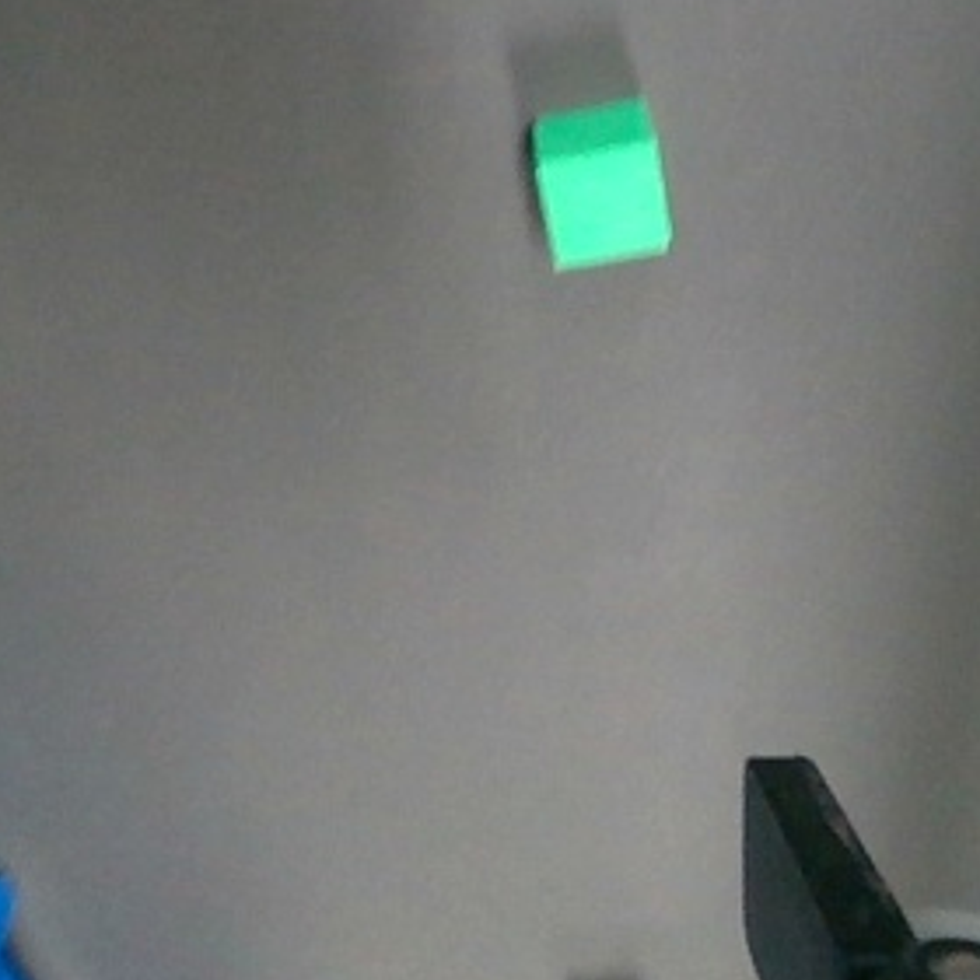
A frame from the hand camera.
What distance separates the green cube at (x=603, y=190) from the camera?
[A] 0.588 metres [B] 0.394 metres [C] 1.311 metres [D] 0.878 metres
[B]
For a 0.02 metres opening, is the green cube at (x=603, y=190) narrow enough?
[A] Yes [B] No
[B]
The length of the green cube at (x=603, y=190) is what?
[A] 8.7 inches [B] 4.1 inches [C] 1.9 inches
[C]
